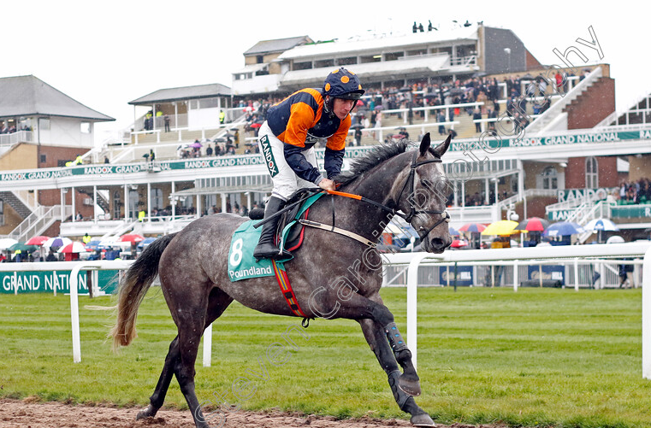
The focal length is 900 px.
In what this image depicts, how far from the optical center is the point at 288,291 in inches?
206

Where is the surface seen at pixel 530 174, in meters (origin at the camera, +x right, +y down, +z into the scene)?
(8.21, -1.57, 36.01)

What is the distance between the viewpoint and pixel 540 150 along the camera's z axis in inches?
1307

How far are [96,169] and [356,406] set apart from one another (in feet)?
125

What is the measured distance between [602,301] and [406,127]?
2198 centimetres

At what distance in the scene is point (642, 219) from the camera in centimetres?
2836

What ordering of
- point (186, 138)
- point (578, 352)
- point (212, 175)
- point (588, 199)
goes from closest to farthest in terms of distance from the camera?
point (578, 352) < point (588, 199) < point (212, 175) < point (186, 138)

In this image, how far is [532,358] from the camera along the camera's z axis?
27.6 feet

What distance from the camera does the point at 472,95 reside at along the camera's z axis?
37202 millimetres

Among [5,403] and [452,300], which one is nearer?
[5,403]

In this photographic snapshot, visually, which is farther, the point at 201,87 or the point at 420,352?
the point at 201,87

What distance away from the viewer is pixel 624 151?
105 feet

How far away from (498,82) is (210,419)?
3519 cm

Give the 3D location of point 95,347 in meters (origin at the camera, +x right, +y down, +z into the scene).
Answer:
(-2.64, 1.53, 10.31)

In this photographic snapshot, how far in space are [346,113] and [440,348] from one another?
186 inches

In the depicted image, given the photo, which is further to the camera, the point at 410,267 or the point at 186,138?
the point at 186,138

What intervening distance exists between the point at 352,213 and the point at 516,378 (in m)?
2.38

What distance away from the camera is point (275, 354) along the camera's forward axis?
834 cm

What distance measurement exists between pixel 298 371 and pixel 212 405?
1.63m

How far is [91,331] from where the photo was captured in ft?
40.5

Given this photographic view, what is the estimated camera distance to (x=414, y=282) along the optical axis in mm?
6692

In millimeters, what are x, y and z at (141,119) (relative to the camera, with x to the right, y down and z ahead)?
(-10993, -5676, 53725)

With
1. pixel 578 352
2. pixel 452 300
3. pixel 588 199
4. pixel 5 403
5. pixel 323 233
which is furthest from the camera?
pixel 588 199
